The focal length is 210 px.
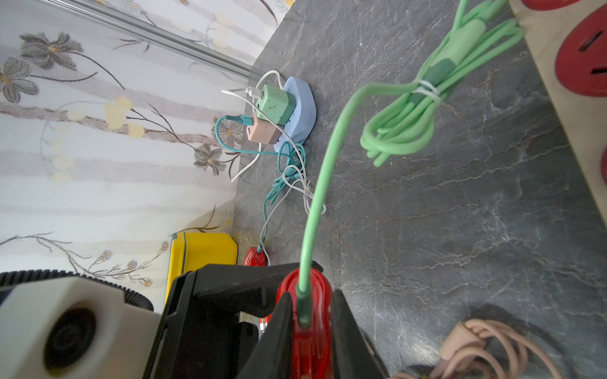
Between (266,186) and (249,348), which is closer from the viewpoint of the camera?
(249,348)

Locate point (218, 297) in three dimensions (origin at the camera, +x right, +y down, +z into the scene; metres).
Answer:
(-0.055, 0.065, 0.131)

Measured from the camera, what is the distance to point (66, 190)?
52.6 centimetres

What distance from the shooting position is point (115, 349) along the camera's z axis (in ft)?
0.313

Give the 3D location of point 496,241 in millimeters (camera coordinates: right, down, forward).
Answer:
(112, 32, 127)

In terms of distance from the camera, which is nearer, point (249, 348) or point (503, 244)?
point (503, 244)

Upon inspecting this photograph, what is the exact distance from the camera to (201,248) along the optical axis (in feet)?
1.781

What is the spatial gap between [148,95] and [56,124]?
20.6 centimetres

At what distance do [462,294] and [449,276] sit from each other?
0.037ft

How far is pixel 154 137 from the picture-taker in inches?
24.53

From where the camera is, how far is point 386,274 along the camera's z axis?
187 mm

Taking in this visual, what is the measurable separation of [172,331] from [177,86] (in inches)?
28.31

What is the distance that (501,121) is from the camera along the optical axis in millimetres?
130

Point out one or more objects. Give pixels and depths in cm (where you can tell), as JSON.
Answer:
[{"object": "light green cable", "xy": [324, 183]}, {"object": "dark green plug", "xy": [304, 308], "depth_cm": 8.9}]

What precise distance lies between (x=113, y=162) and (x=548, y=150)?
799 millimetres

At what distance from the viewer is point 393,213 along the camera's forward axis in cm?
18.8

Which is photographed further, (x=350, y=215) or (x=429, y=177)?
(x=350, y=215)

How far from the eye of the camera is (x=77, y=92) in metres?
0.538
